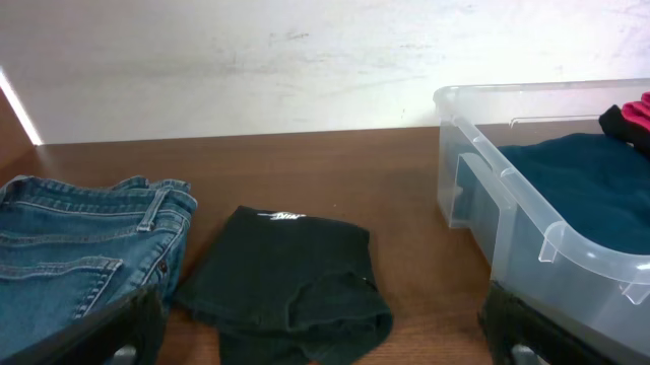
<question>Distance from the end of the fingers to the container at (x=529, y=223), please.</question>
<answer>158 millimetres.</answer>
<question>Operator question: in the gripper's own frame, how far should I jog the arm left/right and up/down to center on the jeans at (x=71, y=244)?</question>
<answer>253 millimetres to the left, then 124 millimetres down.</answer>
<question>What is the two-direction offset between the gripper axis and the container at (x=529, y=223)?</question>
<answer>121 millimetres to the right, then 35 millimetres down.</answer>
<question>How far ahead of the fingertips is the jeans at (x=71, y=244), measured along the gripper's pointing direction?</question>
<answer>191 millimetres.</answer>
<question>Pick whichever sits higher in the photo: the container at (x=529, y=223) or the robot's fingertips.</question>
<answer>The container at (x=529, y=223).</answer>
